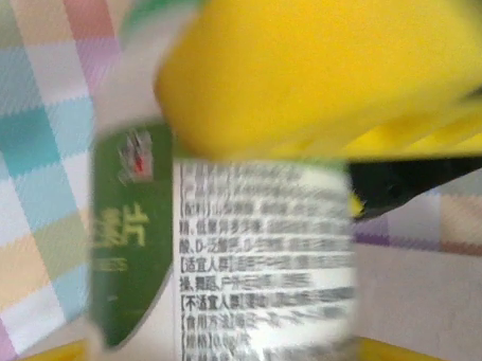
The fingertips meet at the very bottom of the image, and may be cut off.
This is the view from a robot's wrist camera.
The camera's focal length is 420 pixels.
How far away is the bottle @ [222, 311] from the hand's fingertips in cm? Roughly 4.0 cm.
